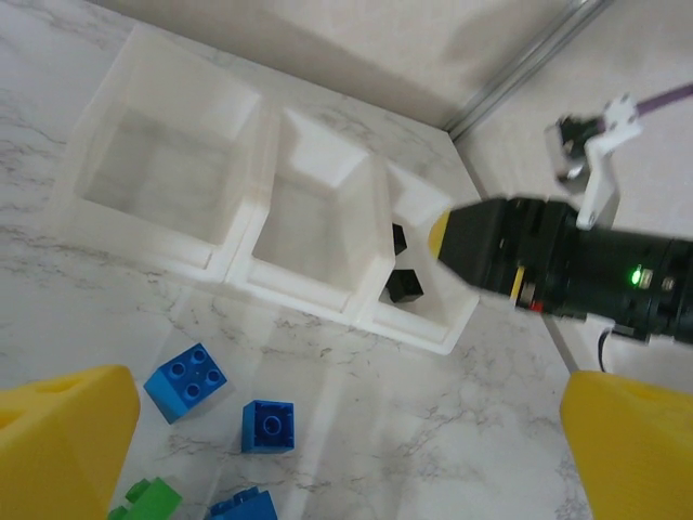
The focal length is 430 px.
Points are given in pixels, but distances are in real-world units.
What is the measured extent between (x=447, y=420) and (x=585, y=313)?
223 millimetres

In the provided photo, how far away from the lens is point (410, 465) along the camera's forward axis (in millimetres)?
371

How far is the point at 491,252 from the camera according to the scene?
25.5 cm

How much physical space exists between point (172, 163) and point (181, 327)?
160mm

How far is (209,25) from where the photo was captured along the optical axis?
1.685ft

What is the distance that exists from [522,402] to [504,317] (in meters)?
0.118

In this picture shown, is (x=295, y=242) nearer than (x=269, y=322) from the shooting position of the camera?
No

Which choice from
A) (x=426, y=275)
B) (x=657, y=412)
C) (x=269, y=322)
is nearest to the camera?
(x=657, y=412)

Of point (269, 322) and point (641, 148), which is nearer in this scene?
point (269, 322)

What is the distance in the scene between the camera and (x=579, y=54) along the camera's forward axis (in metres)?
0.666

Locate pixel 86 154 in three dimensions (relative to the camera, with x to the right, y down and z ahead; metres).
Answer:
(-0.167, -0.067, 0.271)

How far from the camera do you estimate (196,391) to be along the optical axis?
0.259m

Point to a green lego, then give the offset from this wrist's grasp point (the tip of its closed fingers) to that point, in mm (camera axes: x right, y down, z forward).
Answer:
[146,502], offset (-106, 100, 128)

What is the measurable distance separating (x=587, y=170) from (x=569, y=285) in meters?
0.072

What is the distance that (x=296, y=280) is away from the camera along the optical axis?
1.127 feet

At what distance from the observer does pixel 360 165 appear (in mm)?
446

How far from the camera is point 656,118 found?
583 mm

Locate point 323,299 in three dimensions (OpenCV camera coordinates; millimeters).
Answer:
(-18, 35, 358)
